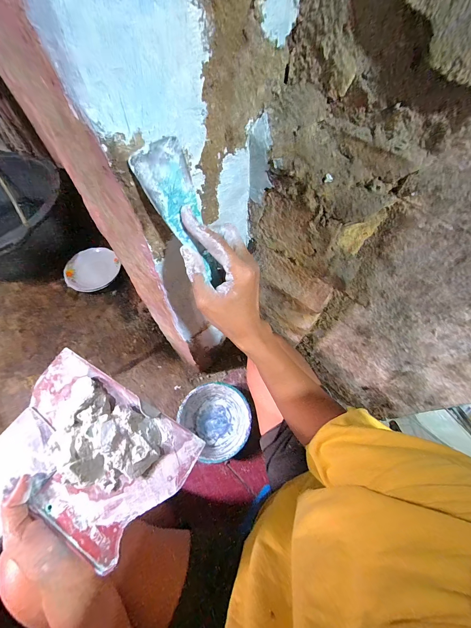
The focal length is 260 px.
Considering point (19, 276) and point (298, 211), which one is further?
point (19, 276)

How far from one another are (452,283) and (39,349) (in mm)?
1193

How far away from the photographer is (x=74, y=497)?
272 mm

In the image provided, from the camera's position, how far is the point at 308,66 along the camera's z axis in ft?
0.901

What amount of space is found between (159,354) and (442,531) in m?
0.840

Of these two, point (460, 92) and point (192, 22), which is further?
point (460, 92)

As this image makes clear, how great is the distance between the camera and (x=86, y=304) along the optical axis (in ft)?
3.444

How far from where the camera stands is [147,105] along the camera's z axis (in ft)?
0.663

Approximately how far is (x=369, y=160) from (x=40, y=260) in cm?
131.0

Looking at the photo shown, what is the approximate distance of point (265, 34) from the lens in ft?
0.785

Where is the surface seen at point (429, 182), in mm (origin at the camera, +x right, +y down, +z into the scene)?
(203, -137, 276)

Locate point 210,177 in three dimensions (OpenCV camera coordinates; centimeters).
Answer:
(-2.8, -15.6, 30.2)

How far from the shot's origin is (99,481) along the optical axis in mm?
274

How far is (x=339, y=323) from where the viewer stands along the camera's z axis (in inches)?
21.83

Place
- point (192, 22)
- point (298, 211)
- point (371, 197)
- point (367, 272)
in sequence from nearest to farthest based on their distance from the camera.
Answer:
point (192, 22) < point (371, 197) < point (298, 211) < point (367, 272)

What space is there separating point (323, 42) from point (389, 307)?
349mm

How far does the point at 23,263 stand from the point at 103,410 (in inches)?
45.66

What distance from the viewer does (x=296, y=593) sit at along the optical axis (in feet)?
0.781

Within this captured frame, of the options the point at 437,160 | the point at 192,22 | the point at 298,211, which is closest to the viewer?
the point at 192,22

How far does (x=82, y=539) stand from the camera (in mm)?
258

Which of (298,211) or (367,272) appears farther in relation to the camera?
(367,272)

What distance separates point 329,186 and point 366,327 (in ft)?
0.974

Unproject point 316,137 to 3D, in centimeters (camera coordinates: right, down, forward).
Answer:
(9.1, -19.9, 29.8)
